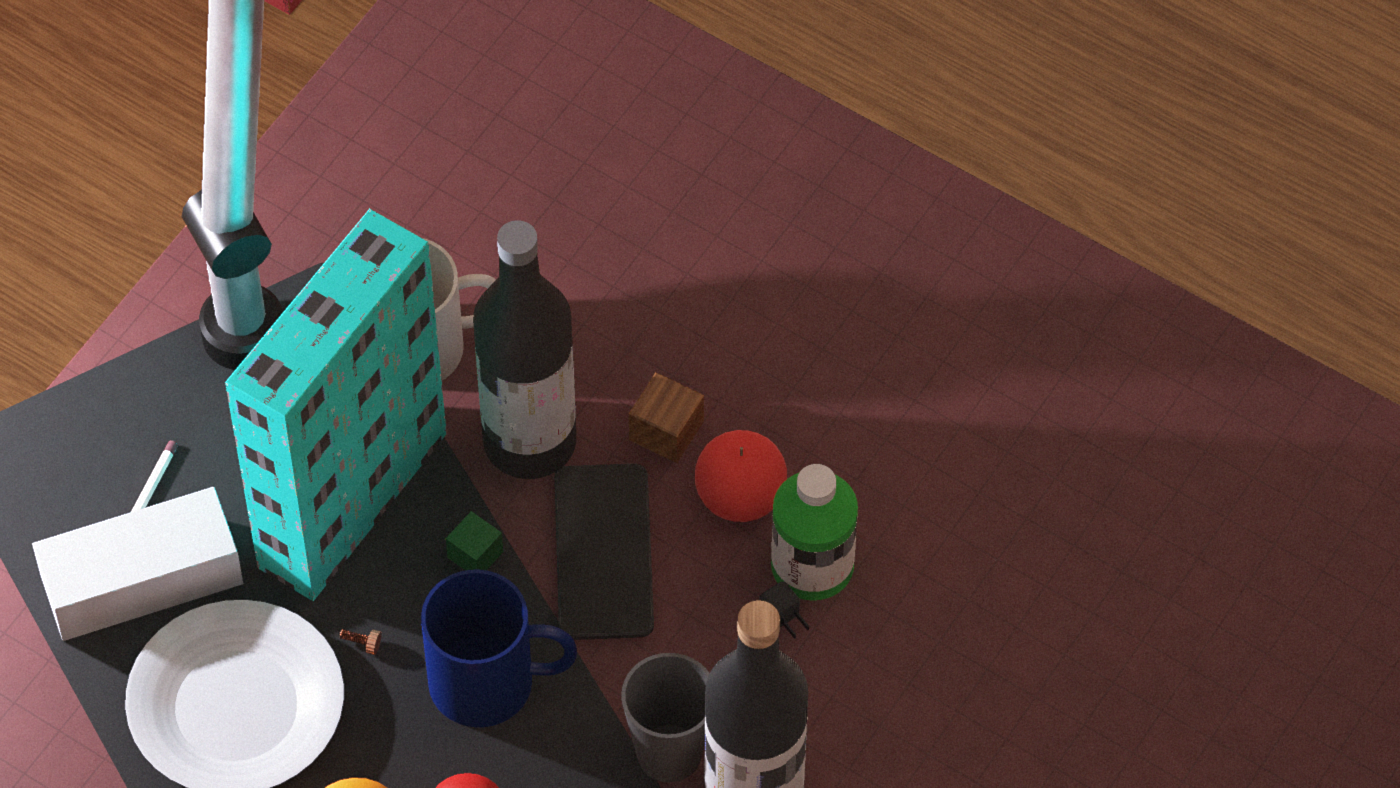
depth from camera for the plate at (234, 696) 3.49m.
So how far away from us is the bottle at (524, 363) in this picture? 3.44m.
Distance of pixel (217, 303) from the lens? 3.59m.
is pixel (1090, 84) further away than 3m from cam Yes.
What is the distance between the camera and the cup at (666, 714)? 3.46m.
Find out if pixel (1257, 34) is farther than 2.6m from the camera Yes.
